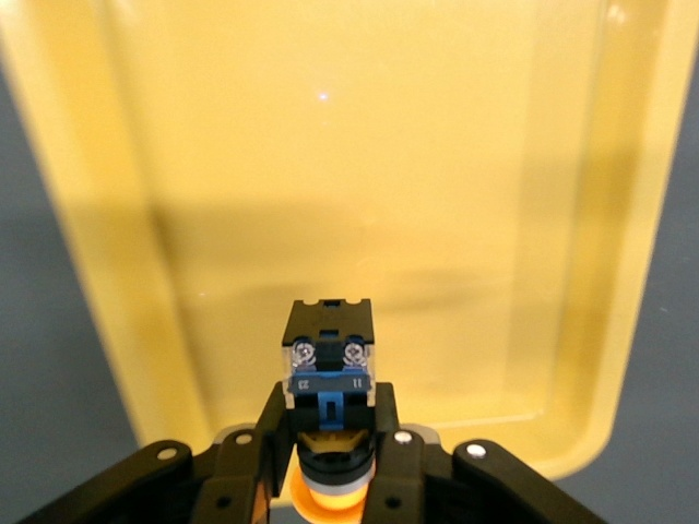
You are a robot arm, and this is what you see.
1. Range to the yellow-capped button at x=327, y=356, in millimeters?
126 mm, roughly.
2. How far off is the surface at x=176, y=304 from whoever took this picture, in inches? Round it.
9 in or so.
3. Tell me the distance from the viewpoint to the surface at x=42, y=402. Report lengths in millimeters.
Close to 253 mm.
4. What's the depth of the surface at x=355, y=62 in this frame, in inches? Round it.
Depth: 7 in.
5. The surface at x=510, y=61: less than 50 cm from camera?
yes
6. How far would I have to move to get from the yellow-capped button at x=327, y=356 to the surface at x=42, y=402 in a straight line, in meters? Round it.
Just about 0.23 m.
